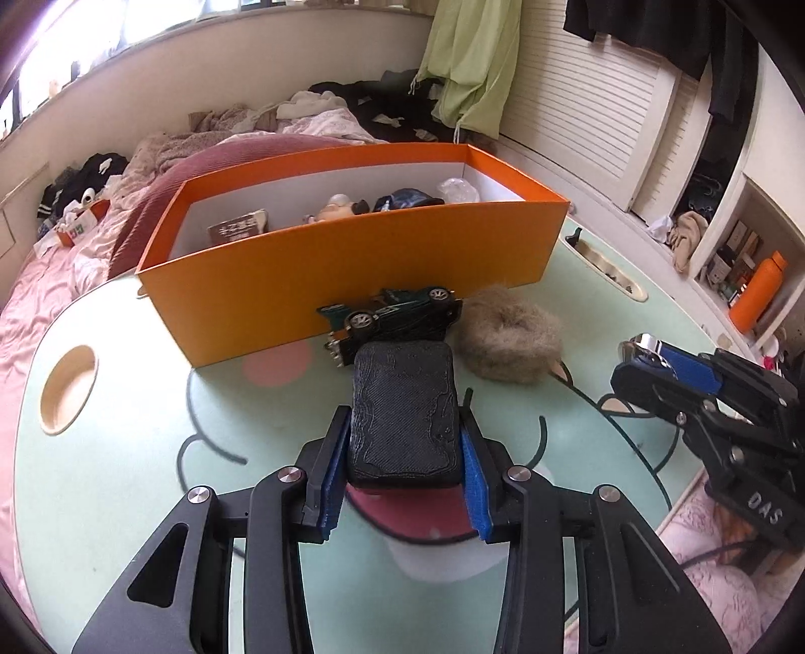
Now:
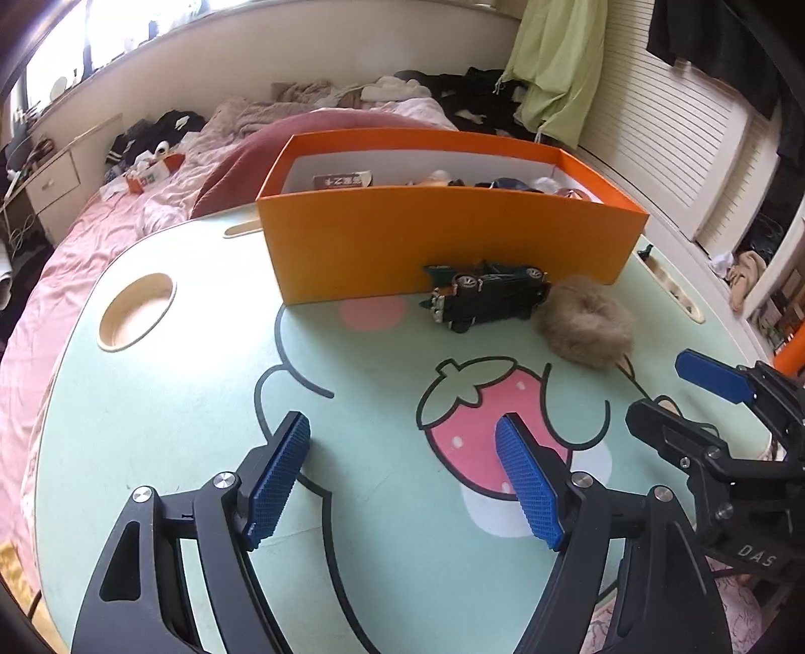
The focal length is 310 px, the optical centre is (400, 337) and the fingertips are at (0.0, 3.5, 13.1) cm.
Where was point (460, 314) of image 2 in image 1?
[362, 354]
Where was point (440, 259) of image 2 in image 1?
[339, 295]
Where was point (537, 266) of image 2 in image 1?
[443, 285]
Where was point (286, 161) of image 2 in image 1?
[178, 213]
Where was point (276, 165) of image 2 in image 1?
[164, 222]
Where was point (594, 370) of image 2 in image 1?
[522, 386]
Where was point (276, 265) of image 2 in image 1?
[174, 331]
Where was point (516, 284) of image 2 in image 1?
[420, 311]
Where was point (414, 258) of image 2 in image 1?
[313, 299]
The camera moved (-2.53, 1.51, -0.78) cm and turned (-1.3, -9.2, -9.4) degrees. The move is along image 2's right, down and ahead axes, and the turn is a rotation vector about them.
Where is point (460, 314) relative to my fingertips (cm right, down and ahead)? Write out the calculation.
Same point in image 1: (362, 354)
Lens distortion: small
Without the rotation = (362, 354) rotated by (1.3, 9.2, 9.4) degrees = (410, 345)
Shift in x = 410 - 460 = -50 px
Pixels from centre = 410 - 400 = 10 px
Depth = (focal length × move right - pixels from centre × move ahead) / shift = (310 × (-2.53) - 10 × (-0.78)) / (-50) = (-784.3 - (-7.8)) / (-50) = -776.5 / (-50) = 15.5 cm
Right of the camera = (x - centre x) × depth / focal length = (460 - 400) × 15.5 / 310 = 3.0 cm
Down from the camera = (y - centre y) × depth / focal length = (314 - 337) × 15.5 / 310 = -1.1 cm
Offset = (right, down, depth) - fingertips = (3.0, -1.1, 15.5) - (0.0, 3.5, 13.1) = (3.0, -4.6, 2.4) cm
Is that point where the fingertips would close? no
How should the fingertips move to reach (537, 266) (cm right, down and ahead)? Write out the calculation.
Same point in image 1: (443, 285)
Lens distortion: too large to triangulate
Estimated depth ≈ 17.1 cm
Right of the camera ≈ 8.3 cm
Down from the camera ≈ -4.3 cm
Offset = (right, down, depth) - fingertips = (8.3, -4.3, 17.1) - (0.0, 3.5, 13.1) = (8.3, -7.8, 4.0) cm
Is that point where the fingertips would close? no
